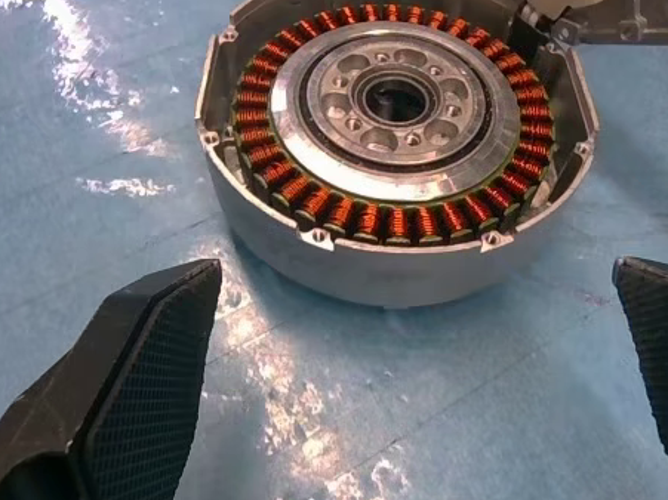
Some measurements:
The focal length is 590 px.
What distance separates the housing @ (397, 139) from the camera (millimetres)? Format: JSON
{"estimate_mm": 135}
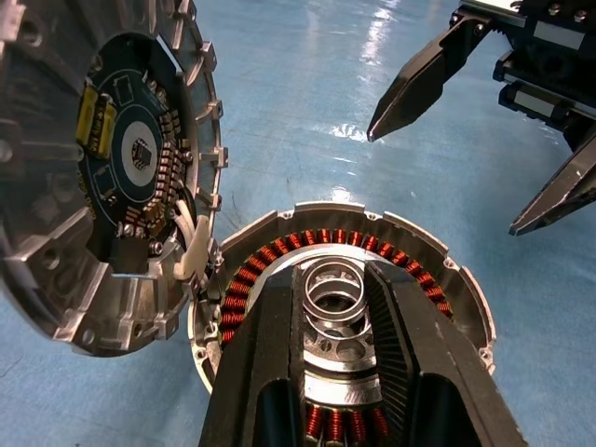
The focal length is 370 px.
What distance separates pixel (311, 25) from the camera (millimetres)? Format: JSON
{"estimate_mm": 385}
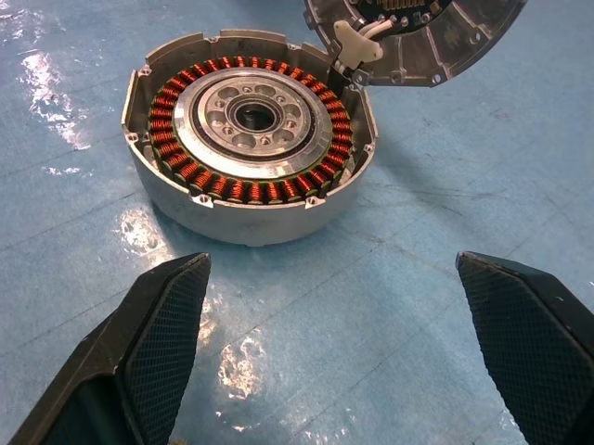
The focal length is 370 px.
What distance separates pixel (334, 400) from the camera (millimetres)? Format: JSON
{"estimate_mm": 123}
